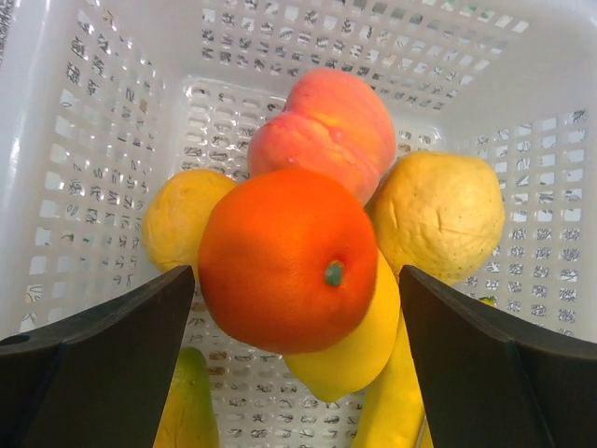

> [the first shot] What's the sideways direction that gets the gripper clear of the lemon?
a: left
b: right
a: left
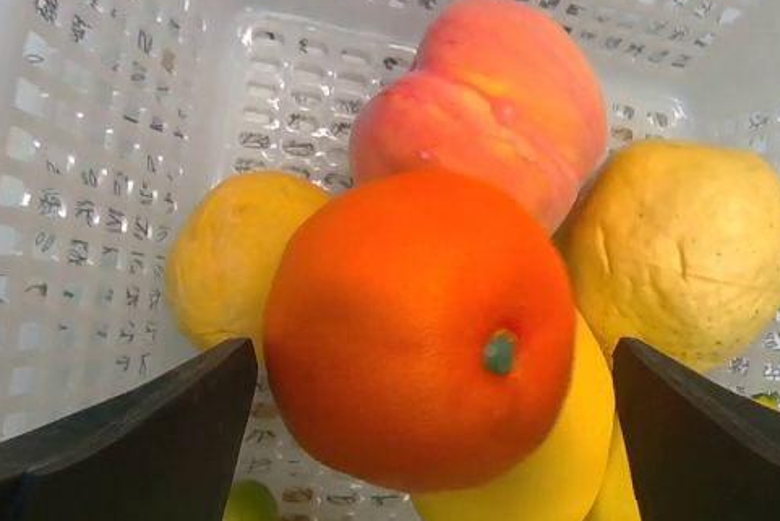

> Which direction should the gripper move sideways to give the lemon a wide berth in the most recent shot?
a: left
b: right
a: left
